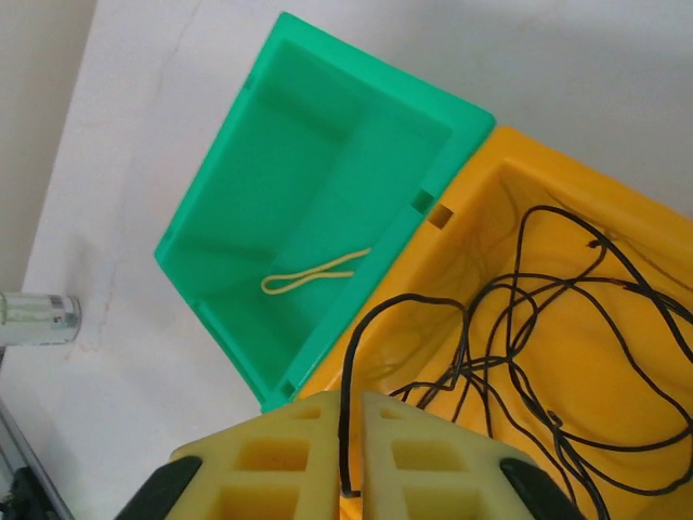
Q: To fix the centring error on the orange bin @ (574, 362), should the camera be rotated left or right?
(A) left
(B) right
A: B
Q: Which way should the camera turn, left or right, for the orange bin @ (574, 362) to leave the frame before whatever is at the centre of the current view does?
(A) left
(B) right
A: A
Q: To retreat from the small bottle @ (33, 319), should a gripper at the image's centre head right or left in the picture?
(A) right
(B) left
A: A
